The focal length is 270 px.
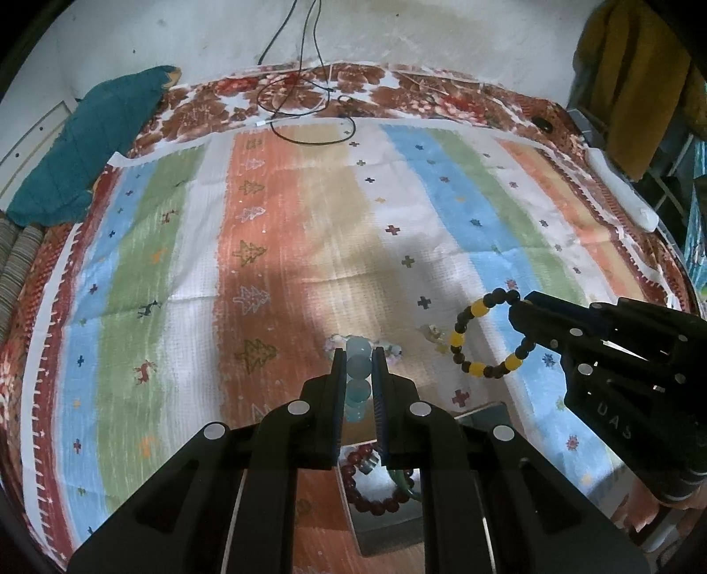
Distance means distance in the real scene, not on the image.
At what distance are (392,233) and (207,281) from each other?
24.1 cm

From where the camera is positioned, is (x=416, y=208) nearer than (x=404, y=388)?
No

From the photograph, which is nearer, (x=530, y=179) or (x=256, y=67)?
(x=530, y=179)

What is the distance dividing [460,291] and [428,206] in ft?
0.50

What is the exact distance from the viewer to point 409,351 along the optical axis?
27.2 cm

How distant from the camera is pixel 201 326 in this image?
0.25m

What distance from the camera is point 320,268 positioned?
0.31 metres

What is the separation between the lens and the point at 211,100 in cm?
53.0

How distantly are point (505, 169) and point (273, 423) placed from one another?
2.137ft

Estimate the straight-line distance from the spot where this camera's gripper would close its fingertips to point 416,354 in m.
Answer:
0.15

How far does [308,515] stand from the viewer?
0.17m

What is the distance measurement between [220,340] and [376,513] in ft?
0.74

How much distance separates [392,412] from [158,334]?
286 millimetres

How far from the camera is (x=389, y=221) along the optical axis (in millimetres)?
366

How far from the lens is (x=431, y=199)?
0.40 meters

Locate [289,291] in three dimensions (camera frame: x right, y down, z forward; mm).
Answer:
(-76, 0, 293)

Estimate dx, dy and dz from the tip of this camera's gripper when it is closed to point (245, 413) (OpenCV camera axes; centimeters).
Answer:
(-10.2, 7.6, 8.3)

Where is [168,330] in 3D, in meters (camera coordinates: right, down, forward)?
(-0.209, 0.043, 0.245)

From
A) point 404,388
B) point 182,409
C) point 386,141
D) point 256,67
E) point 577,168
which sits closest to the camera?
point 404,388

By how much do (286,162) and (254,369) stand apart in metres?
0.34

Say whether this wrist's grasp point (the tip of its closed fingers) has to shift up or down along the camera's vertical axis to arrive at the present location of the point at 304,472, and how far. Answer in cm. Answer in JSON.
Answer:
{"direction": "down", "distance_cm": 12.1}

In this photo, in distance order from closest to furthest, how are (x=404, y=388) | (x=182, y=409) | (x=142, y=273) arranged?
1. (x=404, y=388)
2. (x=182, y=409)
3. (x=142, y=273)

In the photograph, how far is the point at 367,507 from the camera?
18.4 centimetres

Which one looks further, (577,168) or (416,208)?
(577,168)

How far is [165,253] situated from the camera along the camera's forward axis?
30.0 cm

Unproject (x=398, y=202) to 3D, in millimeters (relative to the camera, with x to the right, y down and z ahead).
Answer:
(60, -134, 389)

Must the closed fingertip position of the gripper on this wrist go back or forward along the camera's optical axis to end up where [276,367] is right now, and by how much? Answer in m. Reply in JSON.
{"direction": "forward", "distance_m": 0.114}
